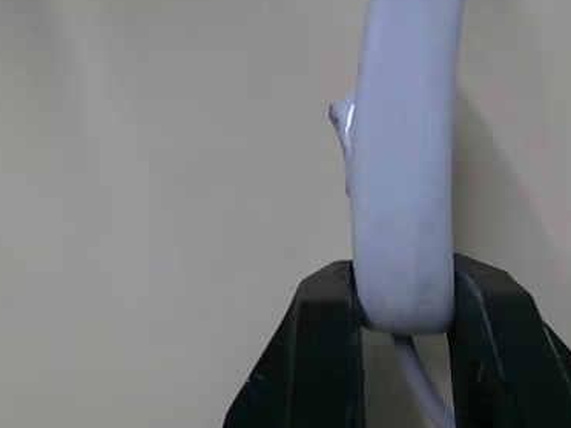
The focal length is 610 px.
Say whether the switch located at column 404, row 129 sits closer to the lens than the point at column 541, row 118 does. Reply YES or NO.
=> YES
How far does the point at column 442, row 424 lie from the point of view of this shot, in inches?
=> 3.6 inches or so.
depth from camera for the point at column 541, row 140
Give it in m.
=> 0.118 meters.
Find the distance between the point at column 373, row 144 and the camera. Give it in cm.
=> Somewhere near 8.3 centimeters.
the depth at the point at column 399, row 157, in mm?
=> Somewhere near 82 millimeters.
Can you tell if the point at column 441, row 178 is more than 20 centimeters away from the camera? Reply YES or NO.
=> NO
